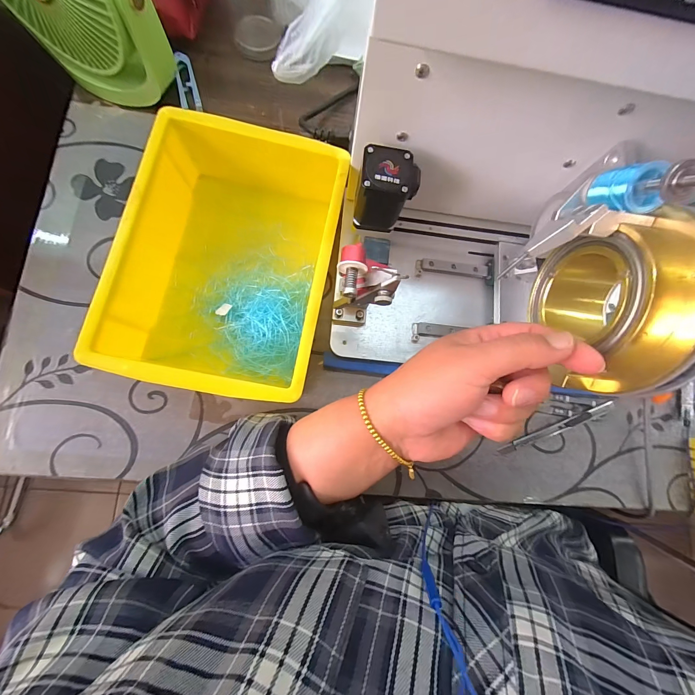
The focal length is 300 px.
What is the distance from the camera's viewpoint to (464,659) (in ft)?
0.507

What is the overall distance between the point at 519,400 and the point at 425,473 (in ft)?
0.582

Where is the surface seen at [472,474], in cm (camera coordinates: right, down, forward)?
(13.5, 13.7, 32.7)

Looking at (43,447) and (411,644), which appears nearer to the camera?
(411,644)

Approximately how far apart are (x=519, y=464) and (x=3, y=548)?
1428 mm

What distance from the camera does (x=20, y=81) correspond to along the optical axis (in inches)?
14.13

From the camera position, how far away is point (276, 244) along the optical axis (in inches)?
13.37

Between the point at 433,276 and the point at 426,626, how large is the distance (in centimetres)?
28.9

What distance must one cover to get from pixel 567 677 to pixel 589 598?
6.9 cm

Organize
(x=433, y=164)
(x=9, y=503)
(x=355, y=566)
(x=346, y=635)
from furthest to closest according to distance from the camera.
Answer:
(x=9, y=503), (x=433, y=164), (x=355, y=566), (x=346, y=635)

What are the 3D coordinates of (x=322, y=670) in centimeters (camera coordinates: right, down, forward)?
(-1.2, 14.9, 14.0)

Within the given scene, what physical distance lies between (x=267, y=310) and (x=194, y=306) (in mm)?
80

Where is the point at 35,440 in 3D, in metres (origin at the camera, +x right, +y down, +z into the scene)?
(-0.298, 0.089, 0.290)

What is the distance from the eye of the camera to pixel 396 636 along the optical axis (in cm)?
15.7

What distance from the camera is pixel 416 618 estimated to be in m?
0.166

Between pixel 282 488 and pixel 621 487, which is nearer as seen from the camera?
pixel 282 488

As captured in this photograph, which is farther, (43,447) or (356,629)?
(43,447)

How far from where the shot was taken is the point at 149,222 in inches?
10.91

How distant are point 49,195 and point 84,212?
0.037 metres

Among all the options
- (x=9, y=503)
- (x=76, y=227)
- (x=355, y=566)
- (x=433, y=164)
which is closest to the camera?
(x=355, y=566)

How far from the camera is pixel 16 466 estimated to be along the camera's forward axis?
0.937 feet

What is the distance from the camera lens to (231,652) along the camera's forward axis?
13.8 cm

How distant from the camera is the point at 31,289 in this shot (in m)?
0.304
